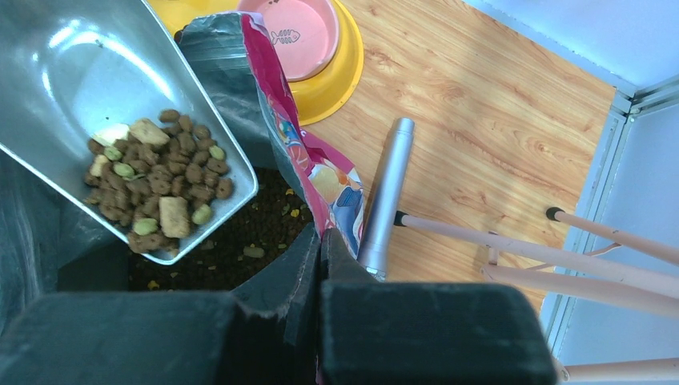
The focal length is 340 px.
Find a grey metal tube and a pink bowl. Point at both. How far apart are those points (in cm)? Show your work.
Grey metal tube: pixel (390, 176), depth ≈ 43.7 cm
Pink bowl: pixel (300, 20), depth ≈ 44.3 cm
Gap across the image ≈ 23.2 cm
Depth gap = 44.3 - 43.7 = 0.6 cm
Straight-line distance = √(gap across the image² + depth gap²) = √(23.2² + 0.6²) = 23.2 cm
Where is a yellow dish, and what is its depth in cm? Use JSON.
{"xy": [321, 92], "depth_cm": 43.4}
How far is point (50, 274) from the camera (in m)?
0.183
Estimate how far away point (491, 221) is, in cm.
48.0
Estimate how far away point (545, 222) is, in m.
0.493
